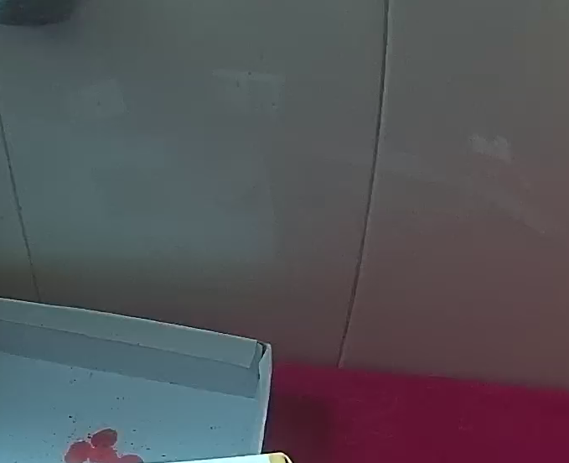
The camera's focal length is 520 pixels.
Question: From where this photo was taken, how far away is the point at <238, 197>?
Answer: About 274 mm

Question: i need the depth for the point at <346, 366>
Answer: About 325 mm

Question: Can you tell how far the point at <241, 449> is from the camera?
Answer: About 251 mm

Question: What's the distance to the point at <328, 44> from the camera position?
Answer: About 238 mm

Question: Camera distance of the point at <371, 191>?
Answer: About 272 mm

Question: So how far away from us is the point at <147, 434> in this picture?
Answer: About 251 mm

